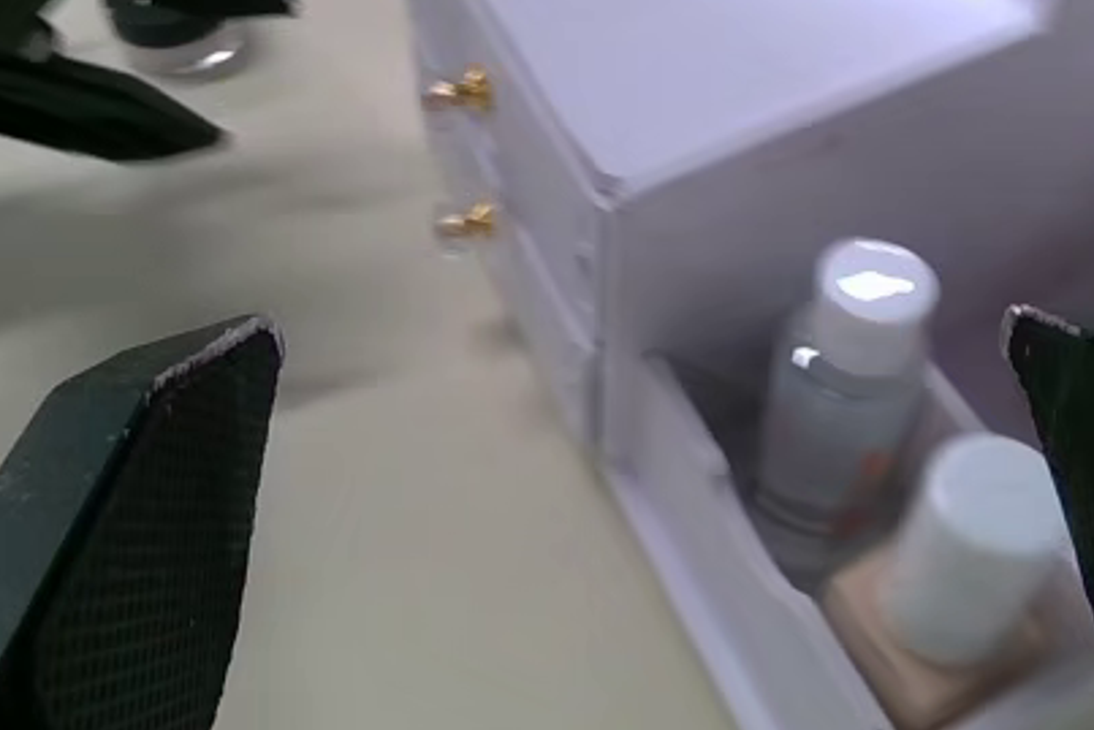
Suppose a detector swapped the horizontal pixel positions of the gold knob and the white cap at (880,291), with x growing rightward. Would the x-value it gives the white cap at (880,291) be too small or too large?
Too small
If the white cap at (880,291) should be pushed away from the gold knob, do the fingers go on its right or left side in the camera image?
Left
